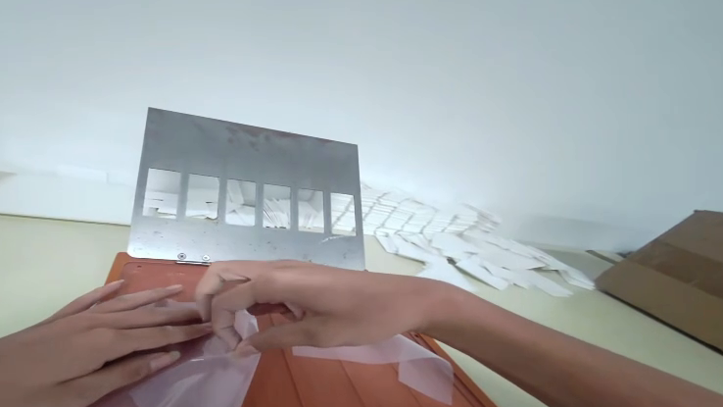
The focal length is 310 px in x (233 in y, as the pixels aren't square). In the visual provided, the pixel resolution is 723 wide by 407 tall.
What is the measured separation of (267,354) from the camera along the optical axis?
0.678 ft

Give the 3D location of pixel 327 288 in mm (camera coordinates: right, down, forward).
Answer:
(-16, 61, 169)

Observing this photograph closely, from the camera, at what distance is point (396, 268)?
1.657 ft

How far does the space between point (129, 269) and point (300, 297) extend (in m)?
0.198

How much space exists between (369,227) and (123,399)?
0.520 m

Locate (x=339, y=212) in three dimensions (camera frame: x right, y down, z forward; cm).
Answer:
(-3.6, 1.9, 57.2)

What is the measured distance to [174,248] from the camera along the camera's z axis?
282 millimetres

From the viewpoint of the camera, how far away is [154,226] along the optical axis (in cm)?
28.3

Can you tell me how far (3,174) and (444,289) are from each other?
63.4 centimetres

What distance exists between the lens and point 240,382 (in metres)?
0.161

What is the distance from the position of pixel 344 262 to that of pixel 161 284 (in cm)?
22.3

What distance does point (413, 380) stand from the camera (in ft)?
0.789

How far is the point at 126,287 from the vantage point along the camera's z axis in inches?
8.40

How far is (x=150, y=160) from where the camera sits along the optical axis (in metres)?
0.316

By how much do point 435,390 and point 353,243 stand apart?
0.225 m

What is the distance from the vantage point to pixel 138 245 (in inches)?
10.32

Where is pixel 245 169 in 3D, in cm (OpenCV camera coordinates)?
(-13.7, -6.0, 38.0)

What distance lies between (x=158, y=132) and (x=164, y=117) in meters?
0.030
